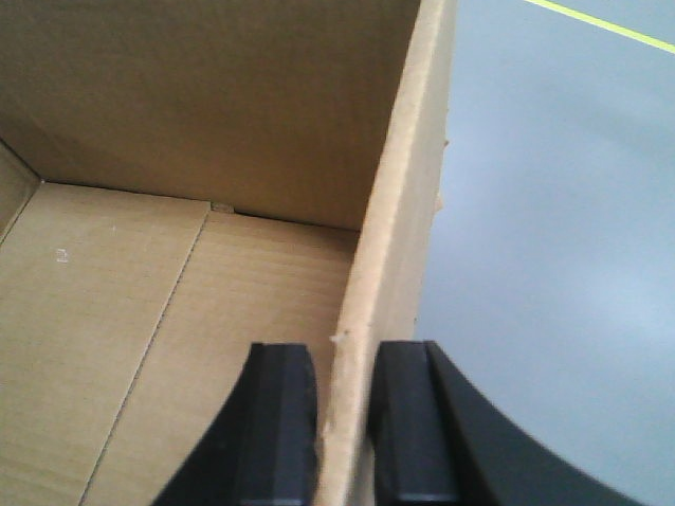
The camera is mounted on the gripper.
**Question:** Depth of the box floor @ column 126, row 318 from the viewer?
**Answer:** 12.8 inches

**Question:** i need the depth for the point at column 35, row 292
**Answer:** 13.4 inches

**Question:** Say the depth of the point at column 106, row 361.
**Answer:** 12.3 inches

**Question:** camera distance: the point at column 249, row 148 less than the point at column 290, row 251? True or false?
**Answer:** true

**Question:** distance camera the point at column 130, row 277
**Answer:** 13.4 inches

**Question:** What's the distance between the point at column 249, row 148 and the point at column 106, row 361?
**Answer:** 6.0 inches

